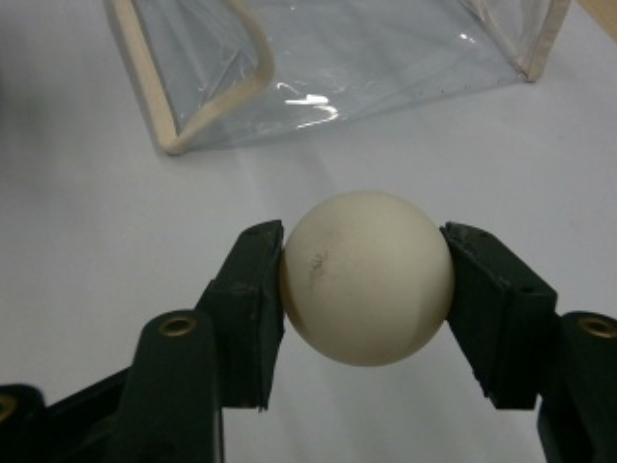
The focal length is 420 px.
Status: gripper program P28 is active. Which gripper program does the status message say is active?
The active gripper program is P28.
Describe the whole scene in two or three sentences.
Two dark gripper fingers hold a smooth, off-white ball with a few dark scuff marks on it. Behind it, a clear plastic item with beige trim rests on a plain, light grey or white surface. A bit of a wood-coloured area shows in the top right corner.
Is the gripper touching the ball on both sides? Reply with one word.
Yes
distance camera the cream ball at [365, 278]
Use mm. Number only.
68
Which is farther away in this picture, the point at [552, 66] or the point at [361, 406]?
point at [552, 66]
What's the depth to the point at [563, 76]? Use mm. Number only.
281
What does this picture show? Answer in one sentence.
A gripper with two dark jaws is holding a cream-coloured ball above a pale surface, with a clear plastic item edged in beige nearby.
Which is nearer in depth, the point at [108, 51] or the point at [187, 282]?
point at [187, 282]
